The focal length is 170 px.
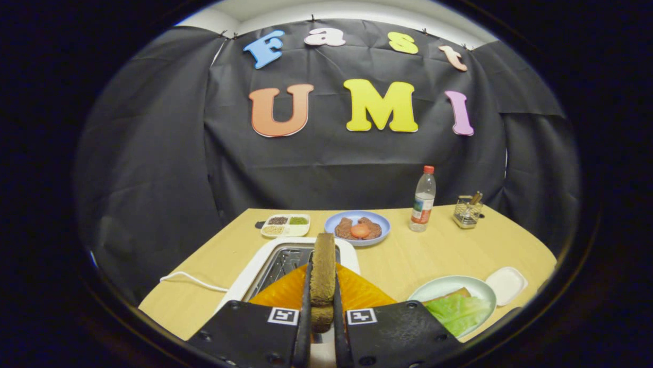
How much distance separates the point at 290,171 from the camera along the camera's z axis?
0.797 metres

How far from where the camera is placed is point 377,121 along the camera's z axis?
74.2 centimetres

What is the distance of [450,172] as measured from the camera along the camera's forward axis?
2.522 ft

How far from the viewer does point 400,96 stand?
70.0 centimetres

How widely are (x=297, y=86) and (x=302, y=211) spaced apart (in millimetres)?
694

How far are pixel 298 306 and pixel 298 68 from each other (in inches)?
39.32

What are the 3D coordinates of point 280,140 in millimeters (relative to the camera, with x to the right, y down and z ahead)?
(-219, -237, 768)

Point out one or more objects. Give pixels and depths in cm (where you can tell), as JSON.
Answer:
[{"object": "pale green plate", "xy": [438, 286], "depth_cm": 21.4}, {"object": "small white dish", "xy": [506, 284]}, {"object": "white toaster", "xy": [249, 279], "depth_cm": 12.8}, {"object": "white cord", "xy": [204, 284]}, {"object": "small divided tray", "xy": [286, 225], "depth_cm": 54.6}, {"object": "water bottle", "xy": [423, 201]}]

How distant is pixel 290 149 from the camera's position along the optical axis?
2.550 feet

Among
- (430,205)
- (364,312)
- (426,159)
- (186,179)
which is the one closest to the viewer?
(364,312)

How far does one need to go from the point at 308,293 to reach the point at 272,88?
93.6 cm

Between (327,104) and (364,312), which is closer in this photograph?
(364,312)

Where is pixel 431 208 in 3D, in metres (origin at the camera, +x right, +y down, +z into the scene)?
(0.333, 0.089, 0.466)

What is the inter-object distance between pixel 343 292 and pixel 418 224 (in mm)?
495

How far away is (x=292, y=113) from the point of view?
0.744 meters

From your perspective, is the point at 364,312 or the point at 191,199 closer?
the point at 364,312

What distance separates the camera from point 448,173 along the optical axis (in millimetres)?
772

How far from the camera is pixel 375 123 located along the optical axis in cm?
74.5
